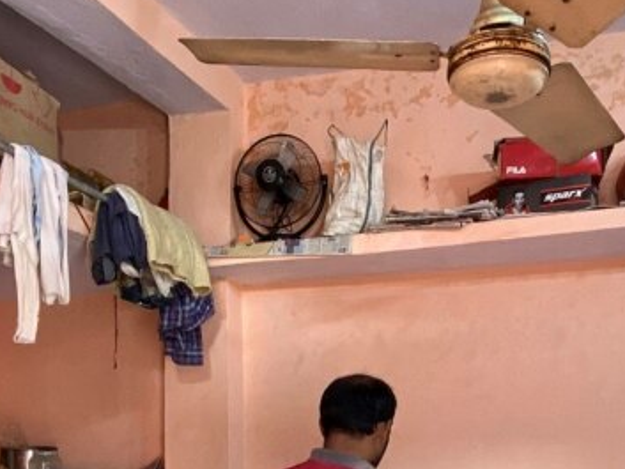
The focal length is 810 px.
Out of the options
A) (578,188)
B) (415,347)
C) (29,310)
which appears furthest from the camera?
(415,347)

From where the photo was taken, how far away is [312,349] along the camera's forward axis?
3.34 m

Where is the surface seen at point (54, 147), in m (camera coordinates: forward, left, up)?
(3.06, 0.93, 0.31)

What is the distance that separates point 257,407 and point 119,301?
2.75 ft

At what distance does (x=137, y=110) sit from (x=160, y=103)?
47 centimetres

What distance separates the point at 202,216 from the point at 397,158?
83 centimetres

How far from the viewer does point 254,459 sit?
3.38 m

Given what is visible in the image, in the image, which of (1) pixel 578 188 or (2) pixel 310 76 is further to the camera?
(2) pixel 310 76

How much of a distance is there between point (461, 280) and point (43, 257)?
1.56 m

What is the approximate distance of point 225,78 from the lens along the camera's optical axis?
339 centimetres

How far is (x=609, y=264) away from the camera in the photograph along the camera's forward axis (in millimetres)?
2950

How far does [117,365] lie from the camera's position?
12.1 feet

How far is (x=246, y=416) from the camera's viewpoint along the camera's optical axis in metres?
3.42

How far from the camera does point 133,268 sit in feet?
8.83

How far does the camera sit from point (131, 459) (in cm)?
361

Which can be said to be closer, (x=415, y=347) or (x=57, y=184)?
(x=57, y=184)

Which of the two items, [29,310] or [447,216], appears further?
[447,216]

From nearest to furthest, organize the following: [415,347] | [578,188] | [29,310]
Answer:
[29,310] < [578,188] < [415,347]

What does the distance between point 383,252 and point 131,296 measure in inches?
35.7

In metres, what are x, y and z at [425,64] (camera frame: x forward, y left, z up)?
(1.70, -0.24, 0.35)

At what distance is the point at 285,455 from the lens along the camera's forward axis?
3.33m

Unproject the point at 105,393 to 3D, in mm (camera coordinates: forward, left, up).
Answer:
(3703, 917, -721)

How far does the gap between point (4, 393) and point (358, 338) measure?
1.77 meters
